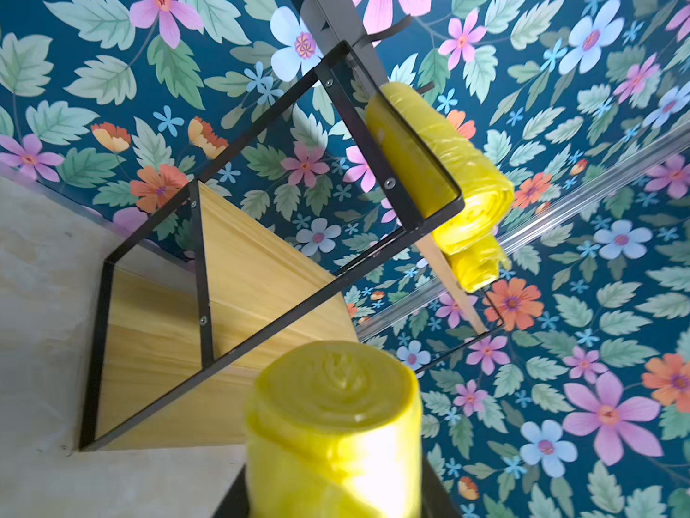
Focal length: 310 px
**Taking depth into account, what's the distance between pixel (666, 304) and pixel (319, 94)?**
Approximately 72.9 centimetres

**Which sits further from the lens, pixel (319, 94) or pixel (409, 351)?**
Pixel (409, 351)

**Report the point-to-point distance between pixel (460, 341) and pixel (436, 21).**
Approximately 60.8 centimetres

